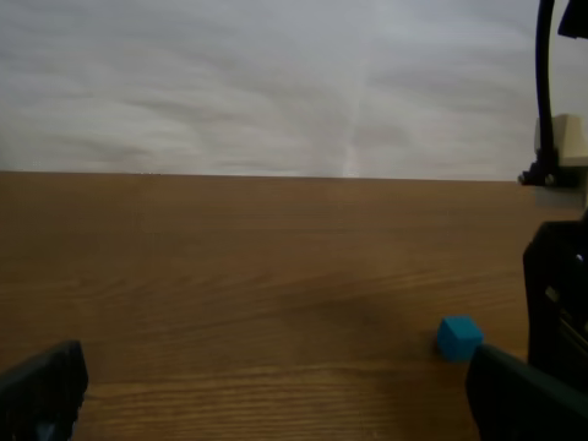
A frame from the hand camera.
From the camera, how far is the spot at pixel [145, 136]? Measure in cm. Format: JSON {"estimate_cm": 58.0}
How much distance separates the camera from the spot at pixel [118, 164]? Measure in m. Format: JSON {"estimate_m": 0.592}
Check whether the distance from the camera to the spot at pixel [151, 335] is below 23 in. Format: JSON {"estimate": true}
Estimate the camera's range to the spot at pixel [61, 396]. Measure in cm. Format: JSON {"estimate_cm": 8.7}
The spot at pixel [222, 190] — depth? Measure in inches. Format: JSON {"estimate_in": 23.1}
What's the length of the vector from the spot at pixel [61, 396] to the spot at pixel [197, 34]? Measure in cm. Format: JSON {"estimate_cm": 53.3}
